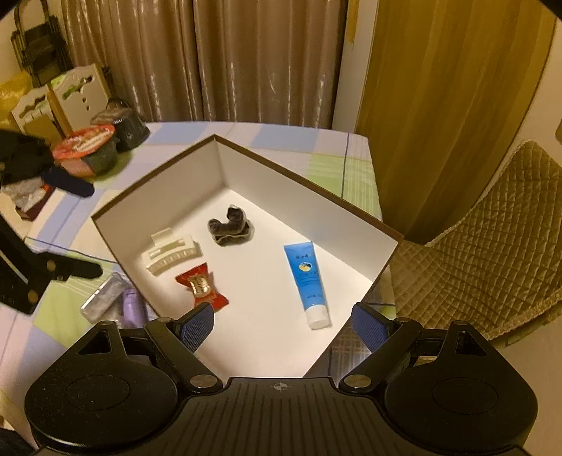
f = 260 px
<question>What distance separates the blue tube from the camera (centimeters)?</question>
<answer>39.3 centimeters</answer>
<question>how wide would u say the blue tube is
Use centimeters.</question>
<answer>3.3 centimeters</answer>
